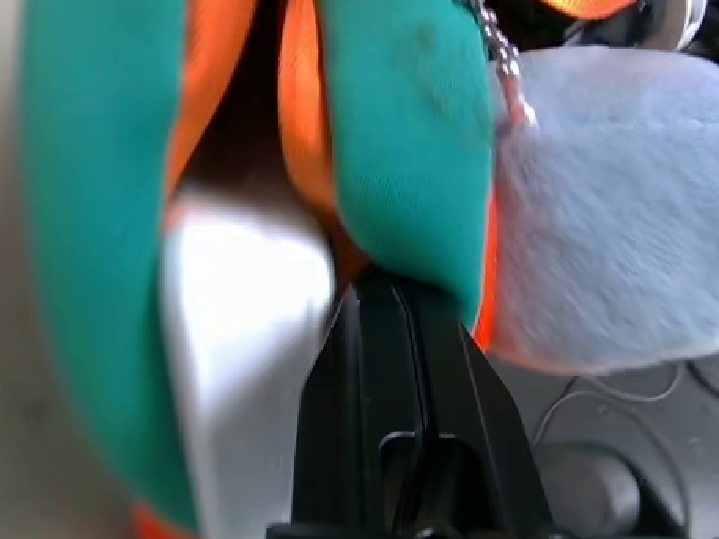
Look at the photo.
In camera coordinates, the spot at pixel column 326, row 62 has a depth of 0.104 metres.
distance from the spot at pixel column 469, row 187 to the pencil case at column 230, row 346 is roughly 0.050 metres
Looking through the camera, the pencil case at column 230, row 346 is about 0.108 metres away.
